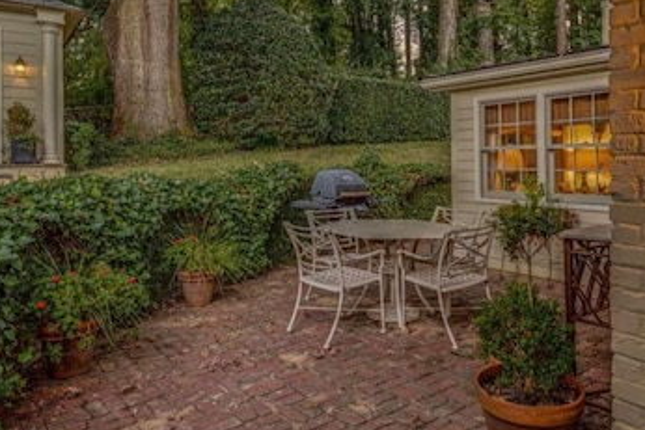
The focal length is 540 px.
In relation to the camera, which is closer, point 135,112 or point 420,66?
point 135,112

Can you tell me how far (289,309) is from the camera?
5470 mm

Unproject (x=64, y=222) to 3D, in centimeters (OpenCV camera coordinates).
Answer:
(-208, 4, 448)

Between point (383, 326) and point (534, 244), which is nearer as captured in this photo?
point (383, 326)

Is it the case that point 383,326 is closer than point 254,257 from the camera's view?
Yes

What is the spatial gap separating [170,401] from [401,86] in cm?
1157

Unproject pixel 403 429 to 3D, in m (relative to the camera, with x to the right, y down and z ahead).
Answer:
(0.47, 1.20, 3.14)

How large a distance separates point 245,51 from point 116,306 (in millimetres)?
8345

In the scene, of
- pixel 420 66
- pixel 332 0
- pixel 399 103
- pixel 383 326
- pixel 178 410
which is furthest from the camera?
pixel 420 66

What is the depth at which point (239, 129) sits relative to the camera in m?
11.4

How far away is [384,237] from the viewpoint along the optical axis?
15.8ft

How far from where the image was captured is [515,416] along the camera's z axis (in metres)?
2.49

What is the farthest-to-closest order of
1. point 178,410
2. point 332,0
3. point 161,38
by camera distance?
point 332,0
point 161,38
point 178,410

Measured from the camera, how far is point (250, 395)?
143 inches

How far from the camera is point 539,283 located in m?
6.56

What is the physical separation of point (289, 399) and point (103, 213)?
2446 millimetres

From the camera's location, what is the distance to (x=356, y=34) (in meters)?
18.5

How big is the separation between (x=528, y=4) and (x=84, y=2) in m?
15.0

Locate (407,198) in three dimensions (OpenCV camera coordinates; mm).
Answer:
(1410, -298, 8799)

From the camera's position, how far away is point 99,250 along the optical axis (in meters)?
4.82

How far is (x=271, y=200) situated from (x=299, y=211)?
737 millimetres

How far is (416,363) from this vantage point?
4044mm

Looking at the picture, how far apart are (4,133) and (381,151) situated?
681 centimetres
